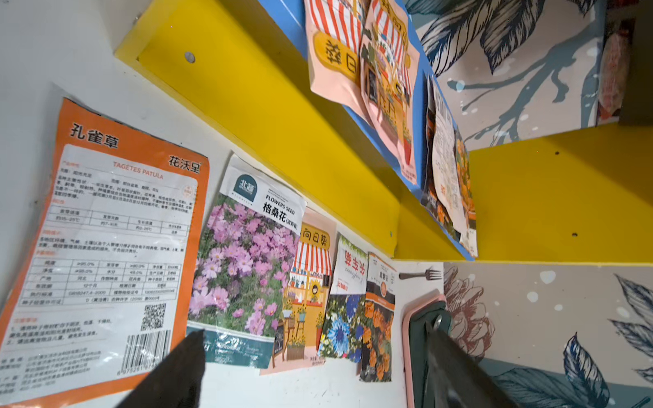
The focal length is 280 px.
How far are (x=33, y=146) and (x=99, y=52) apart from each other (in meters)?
0.079

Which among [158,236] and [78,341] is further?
[158,236]

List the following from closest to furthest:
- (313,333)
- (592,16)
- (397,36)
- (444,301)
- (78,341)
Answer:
(78,341)
(397,36)
(313,333)
(592,16)
(444,301)

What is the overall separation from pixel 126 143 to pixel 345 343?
13.42 inches

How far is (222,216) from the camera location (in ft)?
0.843

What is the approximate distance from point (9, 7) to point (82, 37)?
0.116 ft

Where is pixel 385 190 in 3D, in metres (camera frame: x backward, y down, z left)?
(-0.534, -0.025, -0.112)

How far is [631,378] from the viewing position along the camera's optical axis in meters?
0.605

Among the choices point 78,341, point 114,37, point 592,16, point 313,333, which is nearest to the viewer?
point 78,341

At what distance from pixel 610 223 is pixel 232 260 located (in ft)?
1.585

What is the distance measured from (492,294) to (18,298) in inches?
36.15

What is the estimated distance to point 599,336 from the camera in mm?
651

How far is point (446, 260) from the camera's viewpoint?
49.0cm

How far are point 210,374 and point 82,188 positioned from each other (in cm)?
17.1

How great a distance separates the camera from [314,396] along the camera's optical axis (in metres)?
0.342

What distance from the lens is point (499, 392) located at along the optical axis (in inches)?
2.83

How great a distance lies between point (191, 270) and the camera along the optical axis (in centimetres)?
23.1

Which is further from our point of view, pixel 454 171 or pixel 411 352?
pixel 411 352

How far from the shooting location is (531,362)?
0.702 metres

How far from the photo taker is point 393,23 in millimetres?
262

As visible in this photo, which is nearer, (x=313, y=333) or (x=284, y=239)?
(x=284, y=239)

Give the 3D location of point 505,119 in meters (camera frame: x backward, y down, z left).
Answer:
(-0.668, -0.193, -0.429)

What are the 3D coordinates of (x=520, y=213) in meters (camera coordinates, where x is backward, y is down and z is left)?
(-0.451, 0.012, -0.306)
